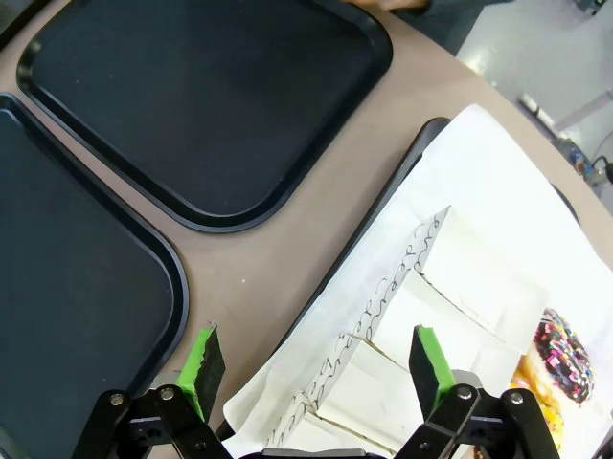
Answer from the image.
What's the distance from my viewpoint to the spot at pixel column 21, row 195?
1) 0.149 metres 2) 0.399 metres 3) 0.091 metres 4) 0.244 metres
4
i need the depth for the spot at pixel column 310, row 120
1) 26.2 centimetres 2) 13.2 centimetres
1
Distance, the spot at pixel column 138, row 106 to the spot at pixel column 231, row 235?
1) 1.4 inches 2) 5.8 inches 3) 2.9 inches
2
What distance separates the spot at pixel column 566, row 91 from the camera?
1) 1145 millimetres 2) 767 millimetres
1
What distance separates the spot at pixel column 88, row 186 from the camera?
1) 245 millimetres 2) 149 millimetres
1
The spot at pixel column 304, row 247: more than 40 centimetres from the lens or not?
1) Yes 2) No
2
